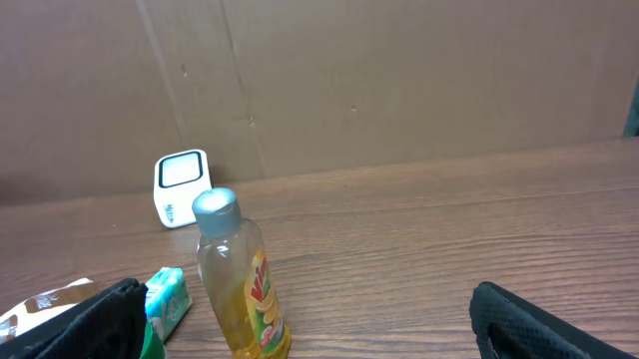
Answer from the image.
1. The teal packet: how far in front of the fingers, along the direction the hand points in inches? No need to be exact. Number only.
7
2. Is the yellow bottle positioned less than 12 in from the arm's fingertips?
yes
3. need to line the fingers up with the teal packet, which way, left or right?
left
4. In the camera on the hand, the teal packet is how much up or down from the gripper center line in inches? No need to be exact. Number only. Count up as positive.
-7
